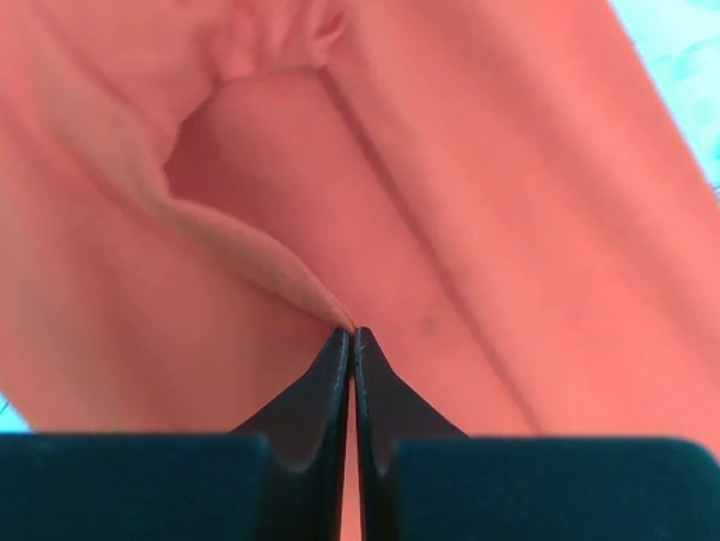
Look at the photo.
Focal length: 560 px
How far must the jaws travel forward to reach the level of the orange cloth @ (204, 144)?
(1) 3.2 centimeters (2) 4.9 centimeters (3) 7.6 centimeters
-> 2
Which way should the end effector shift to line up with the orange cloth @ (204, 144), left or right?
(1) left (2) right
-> 1
